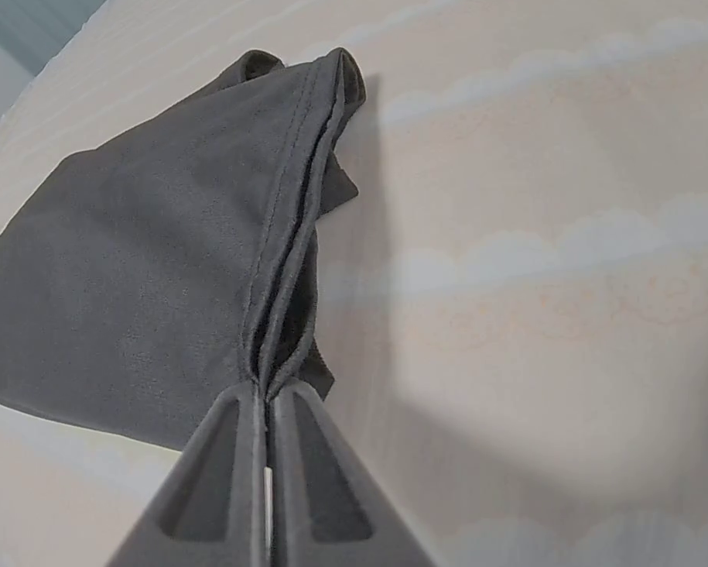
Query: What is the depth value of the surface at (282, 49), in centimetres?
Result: around 23.4 centimetres
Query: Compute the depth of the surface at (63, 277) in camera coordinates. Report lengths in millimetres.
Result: around 170 millimetres
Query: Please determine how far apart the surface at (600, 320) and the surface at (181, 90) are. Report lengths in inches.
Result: around 12.4 inches
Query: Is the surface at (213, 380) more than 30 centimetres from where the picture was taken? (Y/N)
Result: N
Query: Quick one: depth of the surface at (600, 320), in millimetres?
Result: around 103 millimetres
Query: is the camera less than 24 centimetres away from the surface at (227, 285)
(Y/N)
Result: Y
